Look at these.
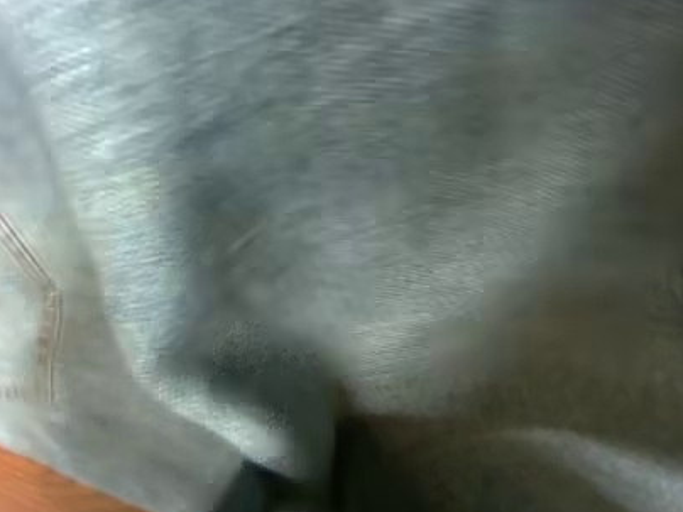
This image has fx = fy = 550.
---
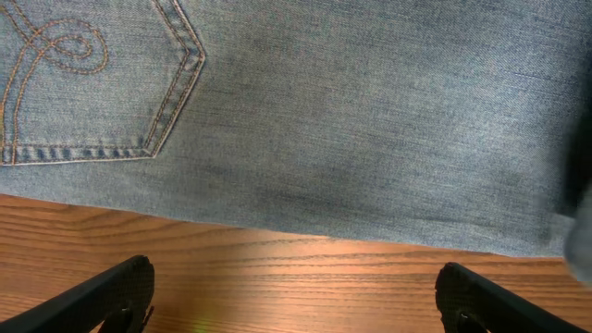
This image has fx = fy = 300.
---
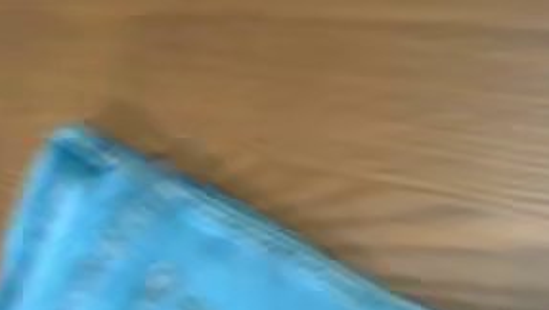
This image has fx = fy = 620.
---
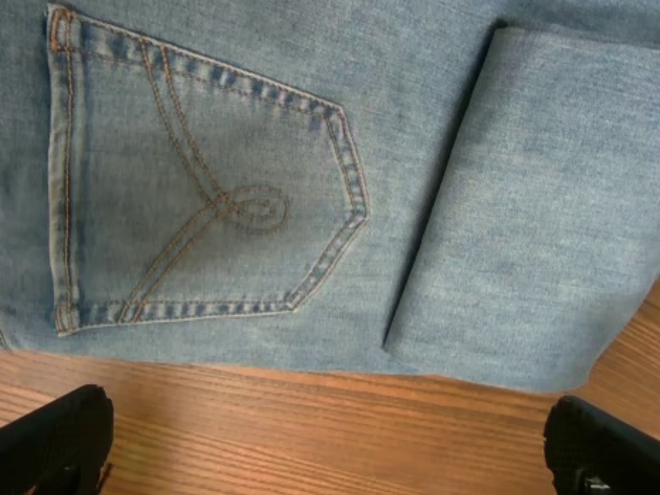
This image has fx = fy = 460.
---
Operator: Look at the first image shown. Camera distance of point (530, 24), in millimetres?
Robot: 121
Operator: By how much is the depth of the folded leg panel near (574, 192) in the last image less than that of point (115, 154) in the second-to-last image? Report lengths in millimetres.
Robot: 159
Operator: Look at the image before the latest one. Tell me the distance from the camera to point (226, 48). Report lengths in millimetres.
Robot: 397
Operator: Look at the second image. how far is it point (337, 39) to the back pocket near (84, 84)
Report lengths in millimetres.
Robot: 134
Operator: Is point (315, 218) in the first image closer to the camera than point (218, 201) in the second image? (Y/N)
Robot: Y.
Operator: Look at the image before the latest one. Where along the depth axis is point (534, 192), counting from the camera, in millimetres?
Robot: 286
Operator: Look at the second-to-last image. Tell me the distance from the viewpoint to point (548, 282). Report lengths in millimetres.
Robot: 276
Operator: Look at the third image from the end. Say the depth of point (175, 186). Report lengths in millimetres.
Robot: 187
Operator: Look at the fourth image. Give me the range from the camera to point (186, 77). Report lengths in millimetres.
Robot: 191
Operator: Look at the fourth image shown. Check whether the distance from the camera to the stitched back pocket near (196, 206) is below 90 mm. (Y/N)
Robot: N.
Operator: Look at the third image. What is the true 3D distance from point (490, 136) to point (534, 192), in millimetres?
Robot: 33
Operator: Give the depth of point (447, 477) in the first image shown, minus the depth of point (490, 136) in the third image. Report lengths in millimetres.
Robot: -140
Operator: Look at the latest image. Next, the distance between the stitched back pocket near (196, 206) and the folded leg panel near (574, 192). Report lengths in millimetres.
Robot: 184
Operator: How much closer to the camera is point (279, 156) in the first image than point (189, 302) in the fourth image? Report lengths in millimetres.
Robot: 70
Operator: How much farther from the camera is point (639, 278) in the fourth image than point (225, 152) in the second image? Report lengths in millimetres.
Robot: 74
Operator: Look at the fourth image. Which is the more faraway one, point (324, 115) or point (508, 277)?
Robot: point (508, 277)
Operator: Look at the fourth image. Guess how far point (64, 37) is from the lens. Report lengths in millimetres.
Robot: 174
